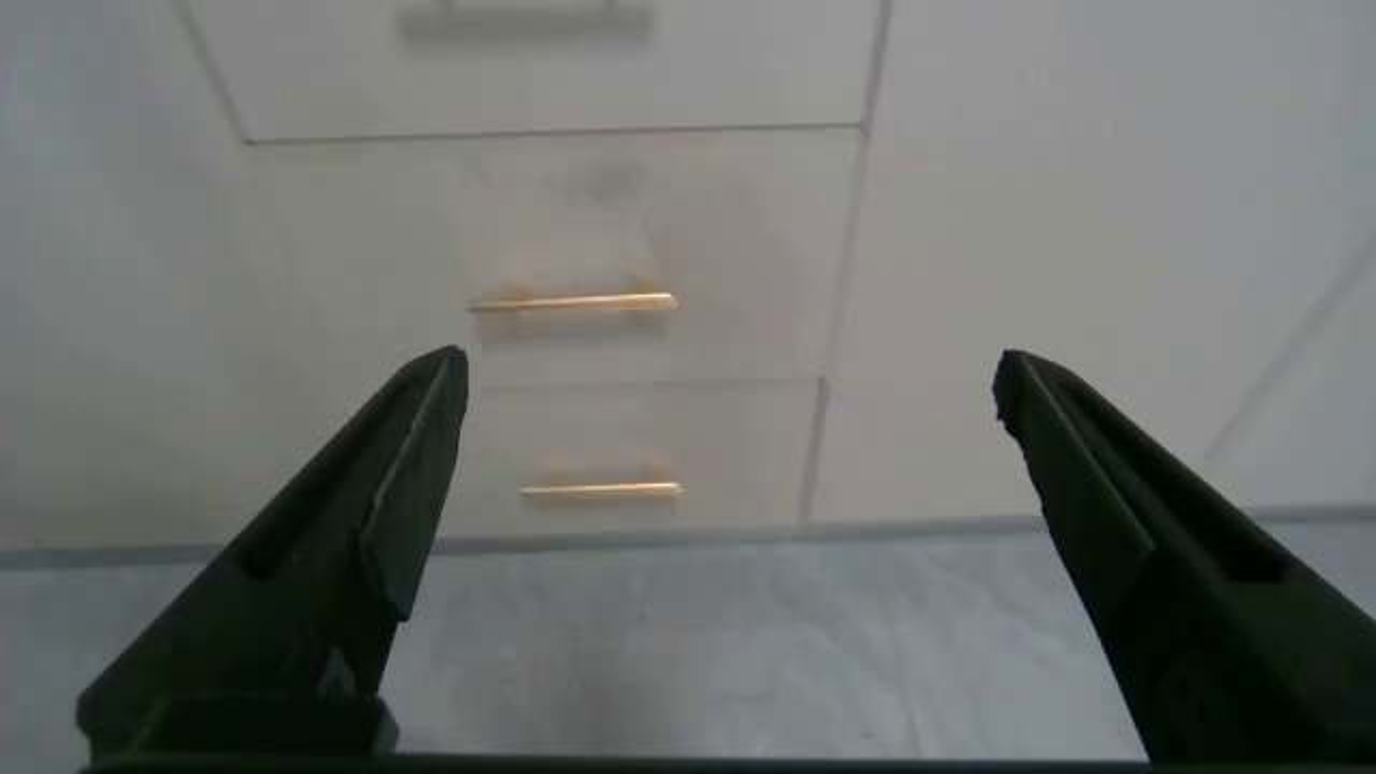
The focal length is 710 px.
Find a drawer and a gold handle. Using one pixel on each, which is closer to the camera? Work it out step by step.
Drawer: pixel (340, 67), depth: about 40.4 cm
Gold handle: pixel (652, 491), depth: about 71.6 cm
Comparison: 40.4 < 71.6
Closer to the camera: drawer
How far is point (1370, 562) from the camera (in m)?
0.82
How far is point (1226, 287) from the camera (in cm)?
56.0
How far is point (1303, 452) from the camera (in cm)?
73.5
